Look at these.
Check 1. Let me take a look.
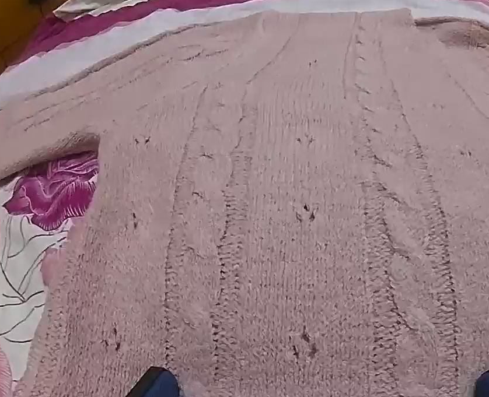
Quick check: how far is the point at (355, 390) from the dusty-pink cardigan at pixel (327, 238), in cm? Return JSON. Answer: {"estimate_cm": 5.1}
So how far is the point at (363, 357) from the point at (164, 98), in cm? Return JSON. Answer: {"estimate_cm": 17.8}
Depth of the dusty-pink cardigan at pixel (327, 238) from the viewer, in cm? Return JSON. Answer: {"estimate_cm": 11.7}
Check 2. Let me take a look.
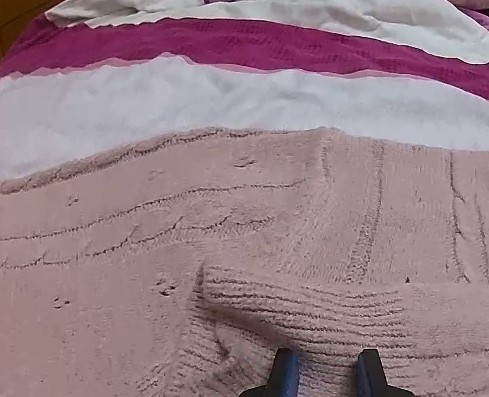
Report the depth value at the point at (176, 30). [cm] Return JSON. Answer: {"estimate_cm": 42.3}
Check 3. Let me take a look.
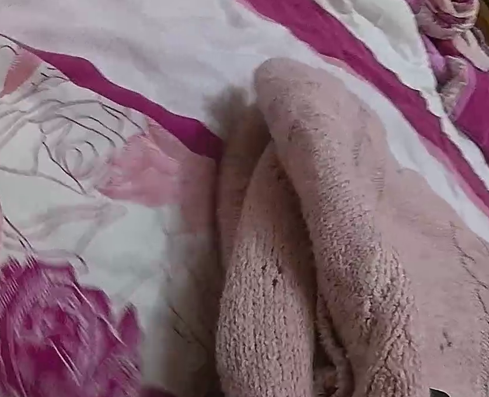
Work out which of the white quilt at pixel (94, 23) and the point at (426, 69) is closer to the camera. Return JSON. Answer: {"estimate": "white quilt at pixel (94, 23)"}
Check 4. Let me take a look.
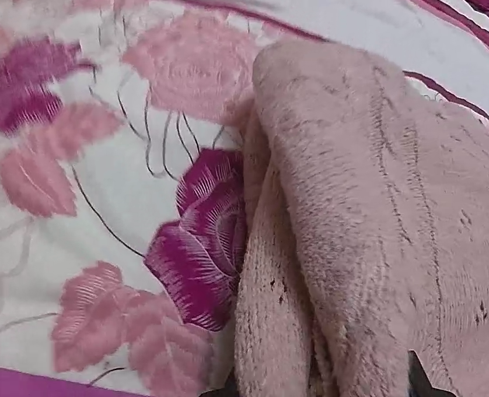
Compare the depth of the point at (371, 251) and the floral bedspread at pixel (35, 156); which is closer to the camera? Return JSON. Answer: {"estimate": "point at (371, 251)"}
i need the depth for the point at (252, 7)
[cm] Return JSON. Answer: {"estimate_cm": 26.1}
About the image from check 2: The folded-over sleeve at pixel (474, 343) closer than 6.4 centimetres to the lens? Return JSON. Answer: {"estimate": false}
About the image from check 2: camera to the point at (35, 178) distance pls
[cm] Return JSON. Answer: {"estimate_cm": 19.8}
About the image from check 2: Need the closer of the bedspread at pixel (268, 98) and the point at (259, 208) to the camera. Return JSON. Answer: {"estimate": "point at (259, 208)"}
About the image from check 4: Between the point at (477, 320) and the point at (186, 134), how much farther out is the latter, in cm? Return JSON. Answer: {"estimate_cm": 4.8}
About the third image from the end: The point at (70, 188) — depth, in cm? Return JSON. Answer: {"estimate_cm": 19.0}
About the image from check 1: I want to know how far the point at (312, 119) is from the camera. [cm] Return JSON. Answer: {"estimate_cm": 16.9}
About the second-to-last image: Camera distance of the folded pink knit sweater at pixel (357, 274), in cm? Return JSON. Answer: {"estimate_cm": 8.9}
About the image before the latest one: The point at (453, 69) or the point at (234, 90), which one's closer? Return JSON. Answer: {"estimate": "point at (234, 90)"}
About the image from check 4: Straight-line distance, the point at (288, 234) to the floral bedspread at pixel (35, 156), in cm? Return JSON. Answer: {"estimate_cm": 11.8}
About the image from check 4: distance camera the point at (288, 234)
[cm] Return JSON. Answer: {"estimate_cm": 12.4}
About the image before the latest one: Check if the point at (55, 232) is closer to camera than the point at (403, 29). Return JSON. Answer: {"estimate": true}
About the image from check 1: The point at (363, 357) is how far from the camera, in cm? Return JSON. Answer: {"estimate_cm": 8.7}
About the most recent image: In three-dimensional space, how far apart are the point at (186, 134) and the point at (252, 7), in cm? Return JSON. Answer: {"estimate_cm": 15.5}
